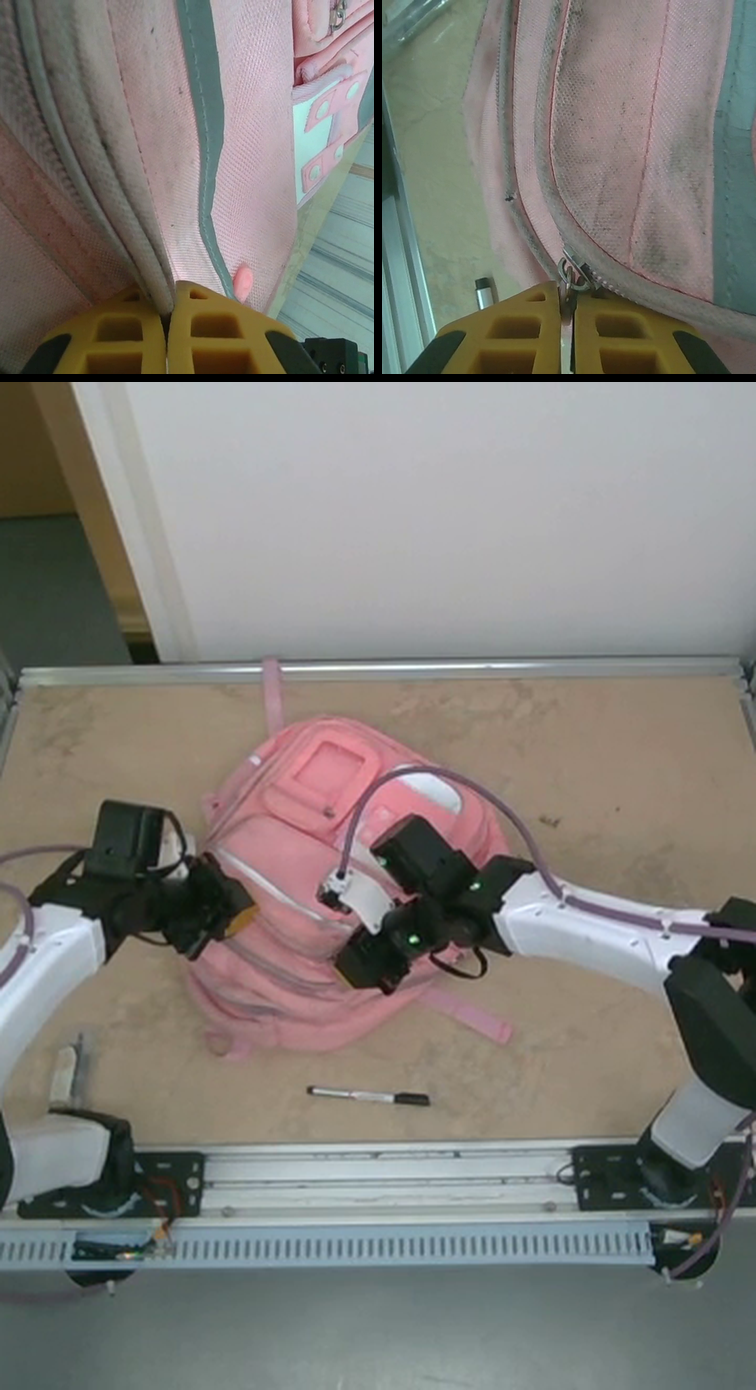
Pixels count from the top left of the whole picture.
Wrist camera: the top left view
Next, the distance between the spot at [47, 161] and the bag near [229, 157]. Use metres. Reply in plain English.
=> Straight-line distance, the spot at [47, 161] to the bag near [229, 157]: 0.095 m.
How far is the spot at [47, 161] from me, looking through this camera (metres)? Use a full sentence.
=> The spot at [47, 161] lies at roughly 0.060 m from the camera.
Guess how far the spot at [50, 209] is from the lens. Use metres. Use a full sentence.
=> The spot at [50, 209] sits 0.067 m from the camera.
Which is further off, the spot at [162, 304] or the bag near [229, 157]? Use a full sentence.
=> Of the two, the spot at [162, 304] and the bag near [229, 157], the farther is the bag near [229, 157].
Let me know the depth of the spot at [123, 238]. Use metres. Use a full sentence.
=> Looking through the camera, the spot at [123, 238] is about 0.066 m away.
